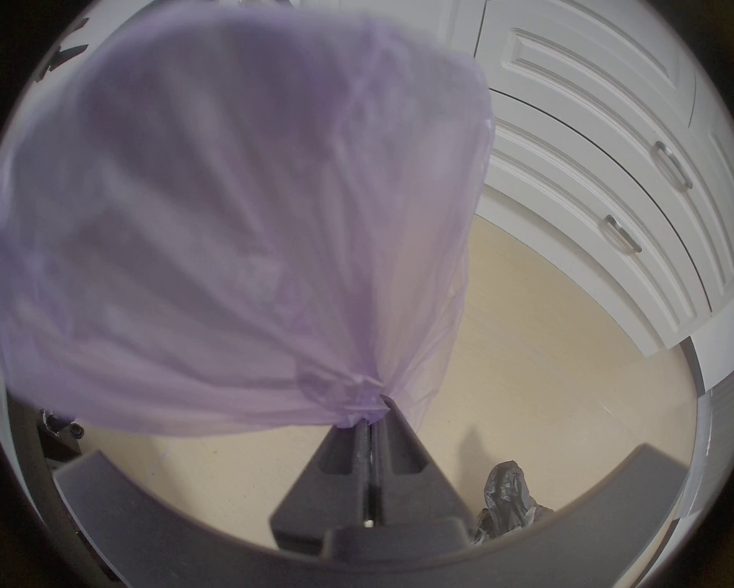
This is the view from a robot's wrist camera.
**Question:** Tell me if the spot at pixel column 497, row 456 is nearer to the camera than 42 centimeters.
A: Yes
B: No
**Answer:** A

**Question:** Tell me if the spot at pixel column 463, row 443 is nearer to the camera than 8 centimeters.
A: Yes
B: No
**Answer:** B

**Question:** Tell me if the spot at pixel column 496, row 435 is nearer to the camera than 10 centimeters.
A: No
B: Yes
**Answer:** A

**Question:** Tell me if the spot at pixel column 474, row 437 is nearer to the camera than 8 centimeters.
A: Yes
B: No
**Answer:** B

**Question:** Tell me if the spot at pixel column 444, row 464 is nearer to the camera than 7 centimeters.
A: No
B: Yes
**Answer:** A

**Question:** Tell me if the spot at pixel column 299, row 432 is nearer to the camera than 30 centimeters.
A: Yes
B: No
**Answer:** A

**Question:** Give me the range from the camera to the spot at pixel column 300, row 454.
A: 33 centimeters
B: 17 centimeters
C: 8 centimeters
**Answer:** B

